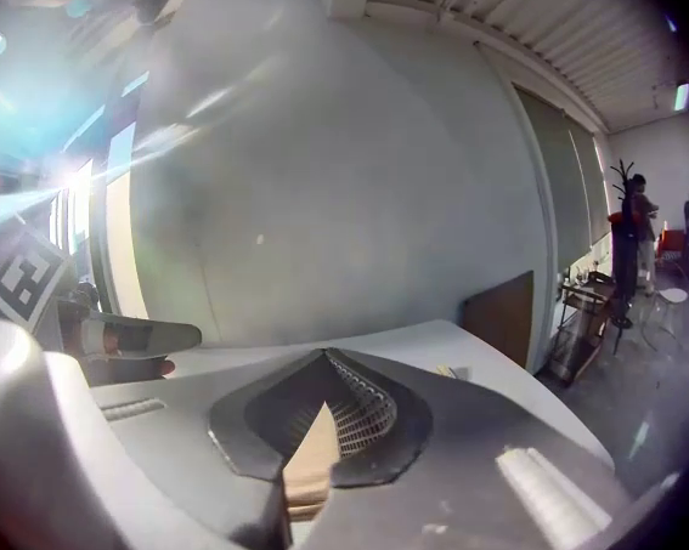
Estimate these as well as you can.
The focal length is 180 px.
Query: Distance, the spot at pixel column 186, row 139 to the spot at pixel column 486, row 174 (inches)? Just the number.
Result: 55.8
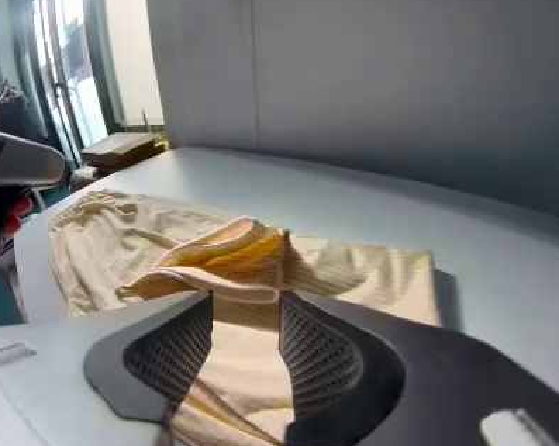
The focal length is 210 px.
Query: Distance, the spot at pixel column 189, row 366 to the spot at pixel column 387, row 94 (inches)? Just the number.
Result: 23.0
